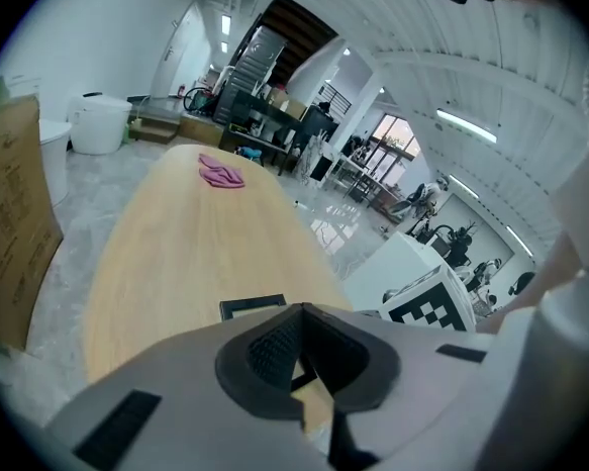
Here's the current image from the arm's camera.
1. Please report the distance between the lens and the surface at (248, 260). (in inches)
The surface at (248, 260) sits about 12.1 inches away.
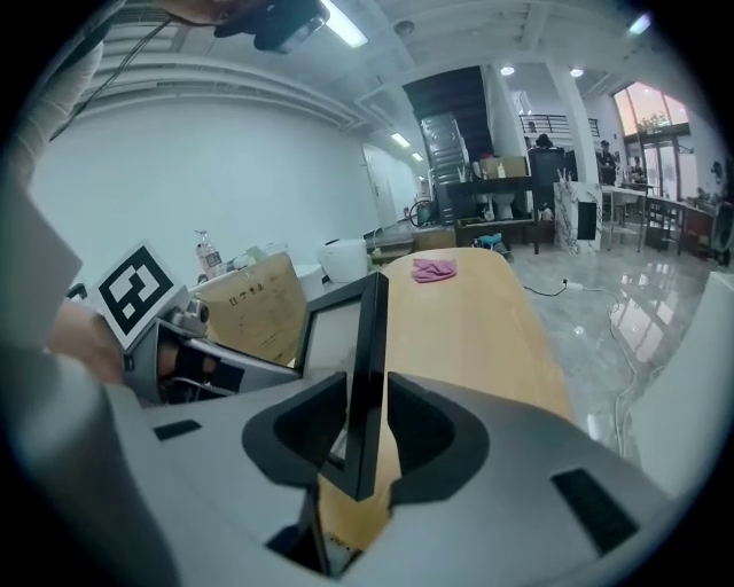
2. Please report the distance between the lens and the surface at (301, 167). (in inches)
The surface at (301, 167) sits about 73.9 inches away.
